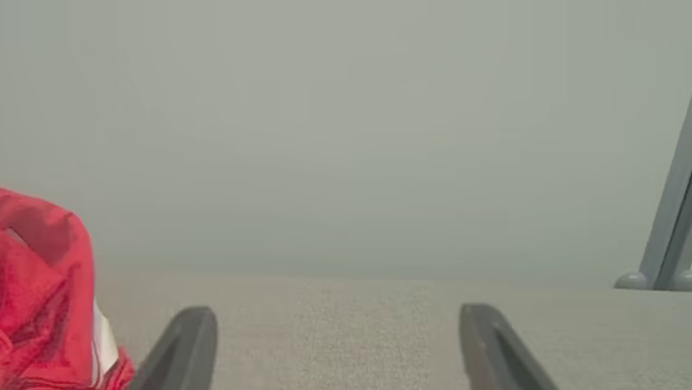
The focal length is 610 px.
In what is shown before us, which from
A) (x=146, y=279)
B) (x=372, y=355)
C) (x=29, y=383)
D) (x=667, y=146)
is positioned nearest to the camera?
(x=29, y=383)

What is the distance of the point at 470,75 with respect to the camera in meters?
0.684

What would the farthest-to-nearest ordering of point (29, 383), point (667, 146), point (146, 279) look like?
point (667, 146), point (146, 279), point (29, 383)

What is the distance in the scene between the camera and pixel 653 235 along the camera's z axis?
0.755m

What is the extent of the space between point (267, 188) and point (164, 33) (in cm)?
19.7

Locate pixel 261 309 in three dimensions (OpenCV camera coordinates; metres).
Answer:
(-0.060, 0.082, 0.435)

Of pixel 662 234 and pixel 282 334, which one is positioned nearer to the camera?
pixel 282 334

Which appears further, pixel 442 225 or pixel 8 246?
pixel 442 225

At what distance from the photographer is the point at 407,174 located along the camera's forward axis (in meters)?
0.723

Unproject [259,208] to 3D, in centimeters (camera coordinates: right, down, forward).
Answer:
(-10.3, 1.7, 73.6)

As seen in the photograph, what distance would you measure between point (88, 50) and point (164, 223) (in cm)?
20.5

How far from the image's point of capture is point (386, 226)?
74.6 cm

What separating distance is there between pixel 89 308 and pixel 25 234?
0.052 metres

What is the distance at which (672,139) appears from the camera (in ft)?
2.327

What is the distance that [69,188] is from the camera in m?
0.724

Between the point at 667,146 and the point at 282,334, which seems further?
the point at 667,146

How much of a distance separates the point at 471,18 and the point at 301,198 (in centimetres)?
26.9

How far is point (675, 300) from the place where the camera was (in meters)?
0.460

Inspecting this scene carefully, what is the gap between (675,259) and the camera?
2.545 feet

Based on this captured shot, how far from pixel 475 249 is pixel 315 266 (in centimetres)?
19.9

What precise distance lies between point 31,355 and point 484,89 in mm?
537

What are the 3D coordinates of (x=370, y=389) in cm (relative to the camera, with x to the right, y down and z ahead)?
(1.4, 11.2, 34.3)

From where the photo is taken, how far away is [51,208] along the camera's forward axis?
0.319 meters
